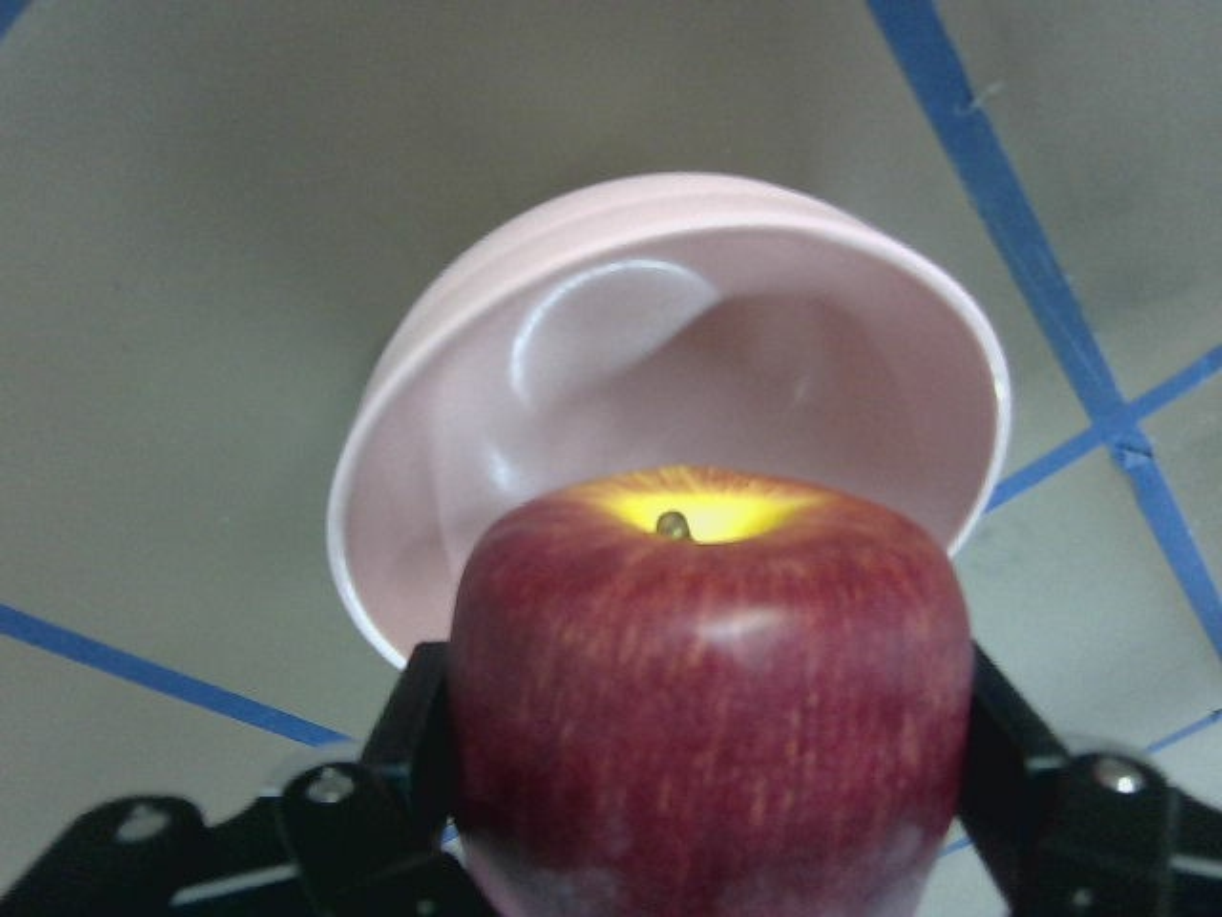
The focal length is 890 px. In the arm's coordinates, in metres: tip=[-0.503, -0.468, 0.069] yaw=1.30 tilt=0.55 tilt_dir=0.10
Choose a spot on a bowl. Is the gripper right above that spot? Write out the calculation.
Bowl: at (631, 342)
Going straight down, the gripper lands at: (611, 421)
Error right in the image: about 0.006 m
Error up in the image: about 0.021 m
Image right, in the arm's axes = (cos(yaw), sin(yaw)) = (cos(1.30), sin(1.30)) = (0.267, 0.964)
Image up, in the arm's axes = (-sin(yaw), cos(yaw)) = (-0.964, 0.267)
Move = error right * image right + error up * image up = 0.006 * (0.267, 0.964) + 0.021 * (-0.964, 0.267) = (-0.019, 0.011) m
New position = tip + move = (-0.503, -0.468) + (-0.019, 0.011) = (-0.522, -0.457) m
Distance to move = sqrt((-0.019)^2 + 0.011^2) = 0.022 m
Lined up (within 0.02 m)? 0.022 >= 0.02, so no
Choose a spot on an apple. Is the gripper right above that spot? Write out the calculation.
Apple: at (709, 688)
Going straight down, the gripper lands at: (611, 421)
Error right in the image: about -0.008 m (as if seen from straight overhead; perspective puts the point's pixel right of the landing spot)
Error up in the image: about 0.043 m (as if seen from straight overhead; perspective puts the point's pixel below the landing spot)
Image right, in the arm's axes = (cos(yaw), sin(yaw)) = (cos(1.30), sin(1.30)) = (0.267, 0.964)
Image up, in the arm's axes = (-sin(yaw), cos(yaw)) = (-0.964, 0.267)
Move = error right * image right + error up * image up = -0.008 * (0.267, 0.964) + 0.043 * (-0.964, 0.267) = (-0.044, 0.004) m
New position = tip + move = (-0.503, -0.468) + (-0.044, 0.004) = (-0.547, -0.464) m
Distance to move = sqrt((-0.044)^2 + 0.004^2) = 0.044 m
Lined up (within 0.02 m)? 0.044 >= 0.02, so no
